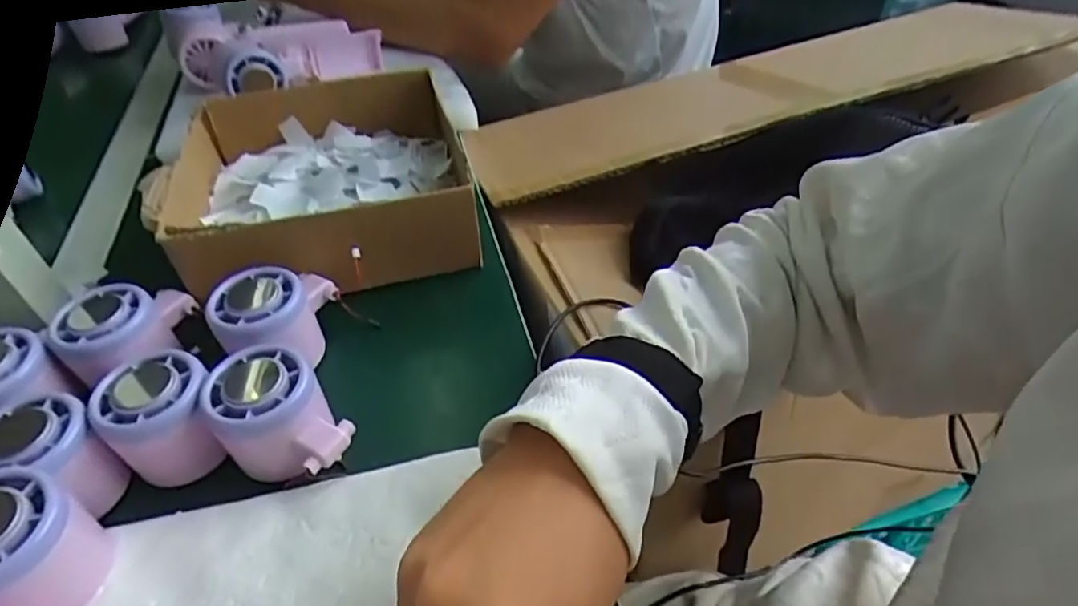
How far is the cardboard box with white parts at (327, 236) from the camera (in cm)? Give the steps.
Opposite edges: (155, 231), (474, 183)
True size ≈ 24.8 cm
Apparent size = sqrt((474 - 155)^2 + (231 - 183)^2) = 323 px
Focal length ≈ 630 px
Depth = focal length * true size / apparent size = 630 * 24.8 / 323 = 48.4 cm
